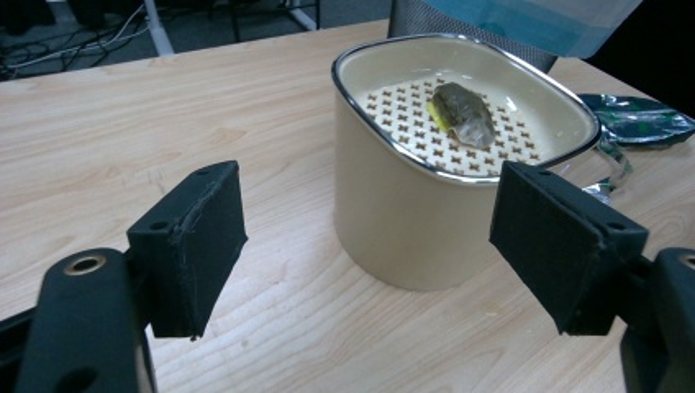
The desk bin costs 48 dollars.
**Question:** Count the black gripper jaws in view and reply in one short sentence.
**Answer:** There are two black gripper jaws.

**Question:** What is the distance between the camera and the spot at pixel (469, 190), in centimetres? Number only.
**Answer:** 17.1

**Question:** Please tell me the depth of the spot at pixel (594, 280) as seen from the camera. I need it in centimetres. Number only.
**Answer:** 6.6

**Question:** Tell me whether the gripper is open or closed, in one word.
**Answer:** Open

**Question:** closer to camera: the spot at pixel (574, 346) or the beige container seen at (426, 203)?
**Answer:** beige container seen at (426, 203)

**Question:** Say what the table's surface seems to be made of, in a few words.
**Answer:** Light wood or wood laminate

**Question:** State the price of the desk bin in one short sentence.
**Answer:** The desk bin costs 48 dollars.

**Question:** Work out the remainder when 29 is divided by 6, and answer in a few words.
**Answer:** The remainder is 5

